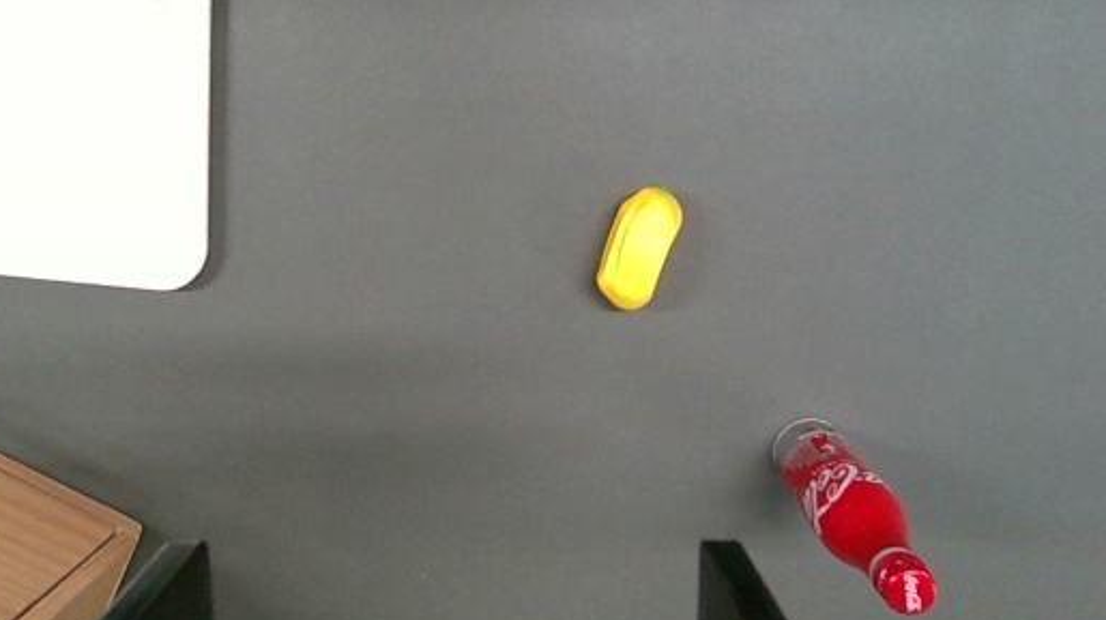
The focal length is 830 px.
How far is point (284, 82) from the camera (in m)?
0.574
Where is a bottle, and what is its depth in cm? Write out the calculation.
Pixel: (853, 518)
Endpoints: (827, 547), (889, 487)
Apparent span = √((889 − 827)² + (547 − 487)²) = 86 px
Actual span ≈ 5.1 cm
Depth = focal length × actual span ÷ apparent span = 830 × 5.1 ÷ 86 = 49.2 cm
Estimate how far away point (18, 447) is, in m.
0.637
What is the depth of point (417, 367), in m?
0.606
